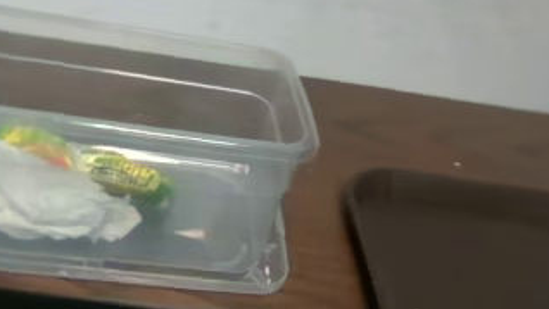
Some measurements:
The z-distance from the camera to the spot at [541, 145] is 59.5 centimeters.
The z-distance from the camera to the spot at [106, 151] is 28.1 centimeters.
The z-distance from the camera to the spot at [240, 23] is 58.0 centimeters.
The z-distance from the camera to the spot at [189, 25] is 57.3 centimeters.
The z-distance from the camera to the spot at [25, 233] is 30.3 centimeters.
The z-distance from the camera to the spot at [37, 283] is 30.1 centimeters.
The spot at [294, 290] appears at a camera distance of 34.3 centimeters.
